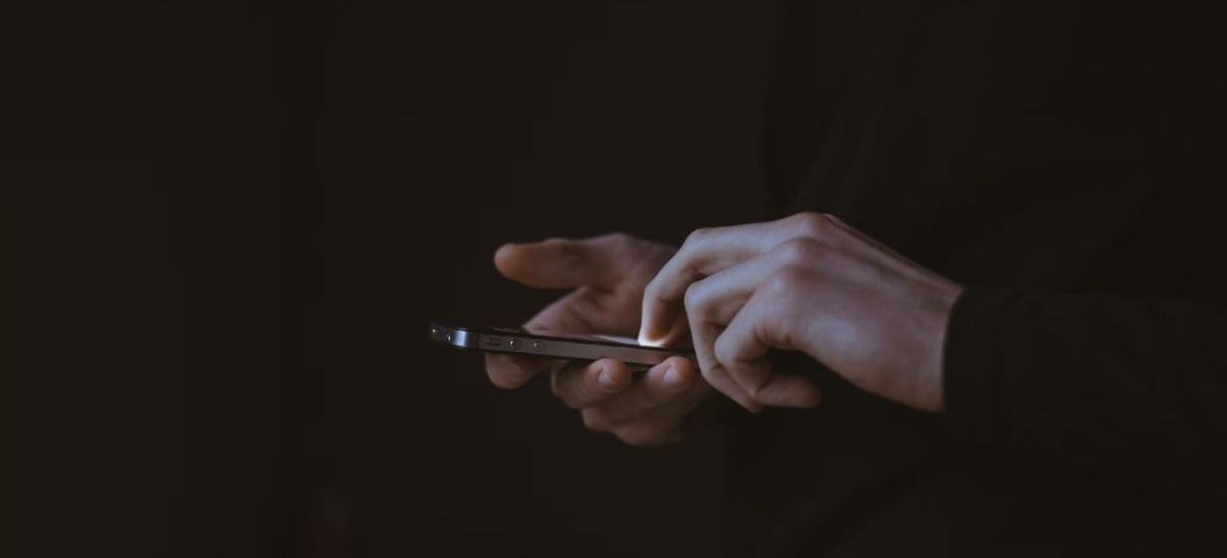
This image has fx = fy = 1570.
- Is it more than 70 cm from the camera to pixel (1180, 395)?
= No
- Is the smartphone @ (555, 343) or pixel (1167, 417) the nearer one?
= pixel (1167, 417)
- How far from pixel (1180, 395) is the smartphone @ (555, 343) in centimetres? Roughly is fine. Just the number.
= 26
